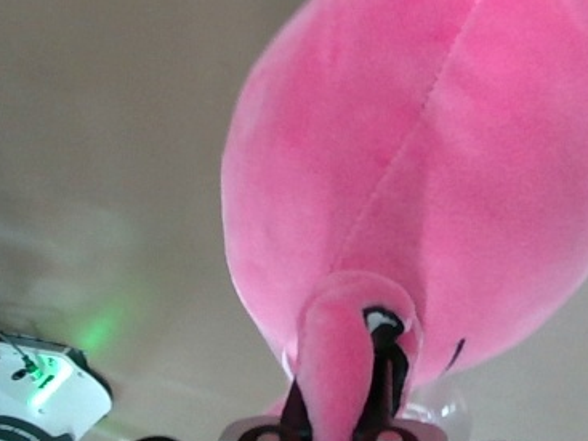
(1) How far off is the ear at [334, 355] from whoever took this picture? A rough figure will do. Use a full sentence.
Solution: Seen from the camera, the ear at [334, 355] lies at a depth of 14 cm.
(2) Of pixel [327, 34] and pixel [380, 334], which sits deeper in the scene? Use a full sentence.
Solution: Of pixel [327, 34] and pixel [380, 334], the one sitting further away is pixel [327, 34].
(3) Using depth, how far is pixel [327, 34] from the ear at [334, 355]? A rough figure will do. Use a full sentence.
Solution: distance from pixel [327, 34] to the ear at [334, 355] is roughly 9 cm
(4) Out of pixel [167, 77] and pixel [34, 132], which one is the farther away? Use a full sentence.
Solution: Of pixel [167, 77] and pixel [34, 132], the one with the larger depth is pixel [34, 132].
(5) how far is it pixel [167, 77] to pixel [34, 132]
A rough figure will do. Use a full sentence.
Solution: Going straight from pixel [167, 77] to pixel [34, 132] covers 22 cm.
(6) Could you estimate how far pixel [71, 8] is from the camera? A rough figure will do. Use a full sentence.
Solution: The distance from the camera to pixel [71, 8] comes out to 64 cm.
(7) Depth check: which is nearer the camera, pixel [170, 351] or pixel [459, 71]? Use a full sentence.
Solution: Between pixel [170, 351] and pixel [459, 71], the one closer to the camera is pixel [459, 71].
